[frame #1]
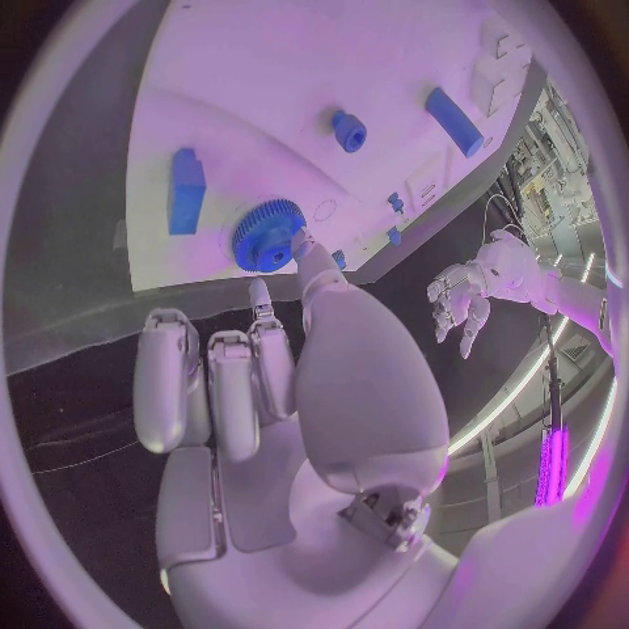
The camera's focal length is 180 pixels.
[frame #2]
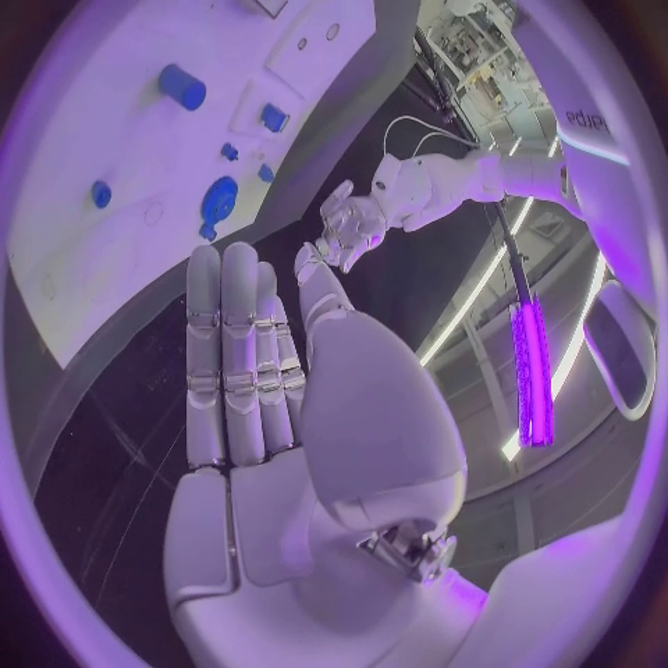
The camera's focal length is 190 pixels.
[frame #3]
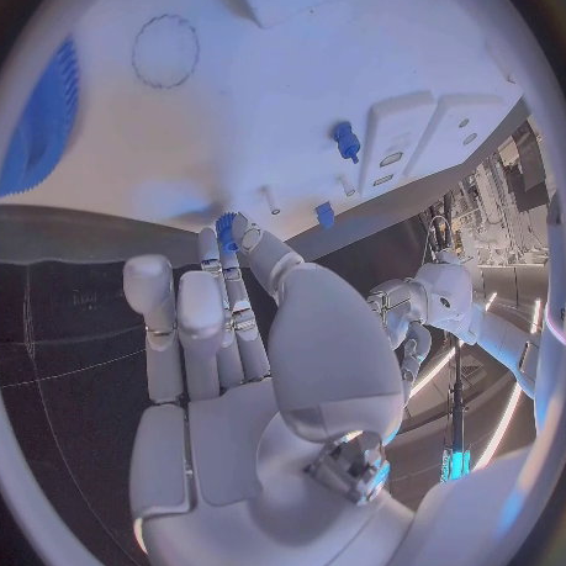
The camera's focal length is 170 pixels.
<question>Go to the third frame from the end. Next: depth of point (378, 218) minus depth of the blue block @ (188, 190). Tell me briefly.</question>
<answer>Roughly 165 mm.</answer>
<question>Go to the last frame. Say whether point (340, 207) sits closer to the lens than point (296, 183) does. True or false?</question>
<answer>False.</answer>
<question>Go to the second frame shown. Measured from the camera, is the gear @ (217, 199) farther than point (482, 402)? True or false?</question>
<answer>False.</answer>
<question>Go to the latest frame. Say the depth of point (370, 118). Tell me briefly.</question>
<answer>79 mm, roughly.</answer>
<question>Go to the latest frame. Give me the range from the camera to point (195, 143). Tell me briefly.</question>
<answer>Looks like 63 mm.</answer>
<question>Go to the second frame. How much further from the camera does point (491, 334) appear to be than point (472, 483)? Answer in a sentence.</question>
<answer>The gap is 815 mm.</answer>
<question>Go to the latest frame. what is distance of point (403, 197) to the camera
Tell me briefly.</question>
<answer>Roughly 261 mm from the viewpoint.</answer>
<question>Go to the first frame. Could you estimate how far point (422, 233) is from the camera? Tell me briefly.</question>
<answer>443 mm.</answer>
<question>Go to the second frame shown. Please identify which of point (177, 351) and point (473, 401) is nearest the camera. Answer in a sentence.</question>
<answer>That would be point (177, 351).</answer>
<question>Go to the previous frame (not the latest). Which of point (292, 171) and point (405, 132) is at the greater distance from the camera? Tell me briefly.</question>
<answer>Probably point (405, 132).</answer>
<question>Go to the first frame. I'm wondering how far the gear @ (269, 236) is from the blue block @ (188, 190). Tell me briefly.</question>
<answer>approx 69 mm</answer>
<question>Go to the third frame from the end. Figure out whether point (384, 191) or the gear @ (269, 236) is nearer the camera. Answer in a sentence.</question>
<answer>It's the gear @ (269, 236).</answer>
